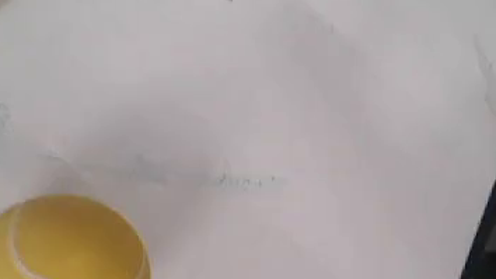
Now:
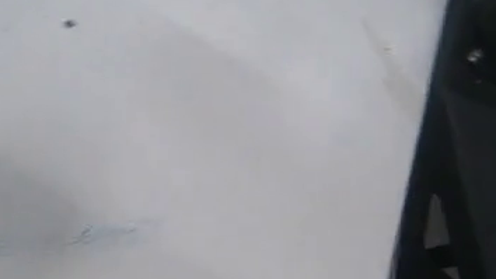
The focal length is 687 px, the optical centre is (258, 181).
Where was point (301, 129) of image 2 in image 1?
[408, 124]
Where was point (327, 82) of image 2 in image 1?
[435, 86]
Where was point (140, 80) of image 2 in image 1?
[282, 56]
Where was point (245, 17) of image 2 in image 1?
[374, 15]
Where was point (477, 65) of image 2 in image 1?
out of view
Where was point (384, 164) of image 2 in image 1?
[473, 169]
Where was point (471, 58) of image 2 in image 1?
out of view
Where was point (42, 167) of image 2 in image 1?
[197, 117]
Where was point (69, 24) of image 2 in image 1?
out of view
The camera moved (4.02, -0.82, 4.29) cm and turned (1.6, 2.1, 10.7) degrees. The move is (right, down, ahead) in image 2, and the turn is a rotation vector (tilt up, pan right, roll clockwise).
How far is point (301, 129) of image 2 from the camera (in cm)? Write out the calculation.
In image 1: (408, 124)
Lens distortion: small
Corrected for the turn = (408, 124) rotated by (-1.6, -2.1, -10.7) degrees = (370, 119)
Shift in x = 370 - 301 = 69 px
Pixels from centre = 370 - 258 = 112 px
Depth = (focal length × move right - pixels from centre × move ahead) / shift = (687 × 4.02 - 112 × 4.29) / 69 = (2761.74 - 480.48) / 69 = 2281.26 / 69 = 33.1 cm
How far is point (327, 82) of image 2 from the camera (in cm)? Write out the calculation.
In image 1: (435, 86)
Lens distortion: small
Corrected for the turn = (435, 86) rotated by (-1.6, -2.1, -10.7) degrees = (389, 78)
Shift in x = 389 - 327 = 62 px
Pixels from centre = 389 - 258 = 131 px
Depth = (focal length × move right - pixels from centre × move ahead) / shift = (687 × 4.02 - 131 × 4.29) / 62 = (2761.74 - 561.99) / 62 = 2199.75 / 62 = 35.5 cm
